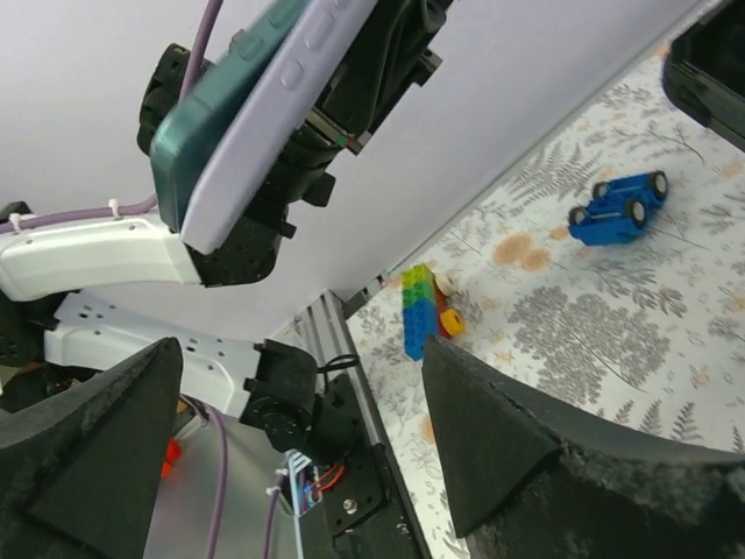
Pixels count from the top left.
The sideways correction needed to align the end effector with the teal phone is 0.024 meters left.
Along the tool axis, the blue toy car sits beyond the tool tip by 0.242 meters.
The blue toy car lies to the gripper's right.
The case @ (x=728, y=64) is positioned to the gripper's right.
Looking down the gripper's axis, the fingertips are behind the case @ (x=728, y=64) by 0.208 meters.
